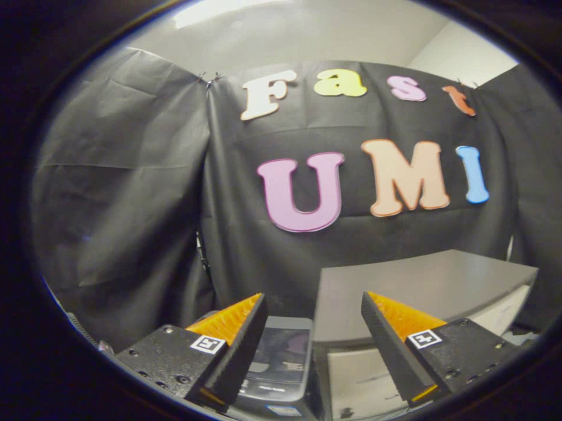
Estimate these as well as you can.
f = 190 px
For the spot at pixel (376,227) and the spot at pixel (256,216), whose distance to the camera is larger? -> spot at pixel (256,216)
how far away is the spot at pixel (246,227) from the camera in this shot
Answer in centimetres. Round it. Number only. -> 41
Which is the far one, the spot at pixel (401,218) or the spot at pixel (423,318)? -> spot at pixel (401,218)
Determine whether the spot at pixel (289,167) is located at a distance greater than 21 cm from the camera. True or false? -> true
